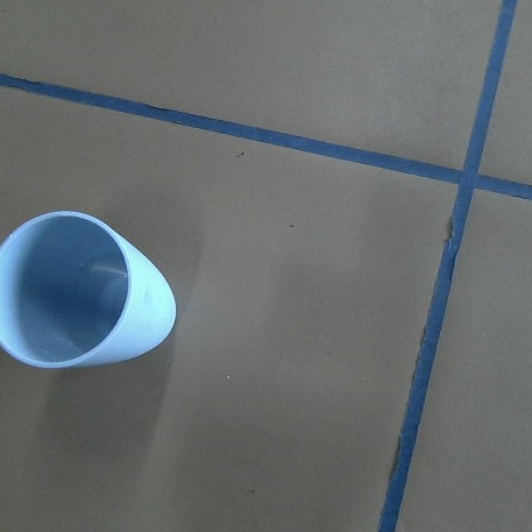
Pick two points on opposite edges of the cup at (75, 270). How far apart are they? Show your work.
Physical size ≈ 7.9 cm
Edge pixels: (69, 211), (86, 365)
Apparent size = √((86 − 69)² + (365 − 211)²) = 155 px
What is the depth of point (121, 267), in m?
0.363
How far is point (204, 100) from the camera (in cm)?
39.8
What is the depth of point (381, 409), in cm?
34.7
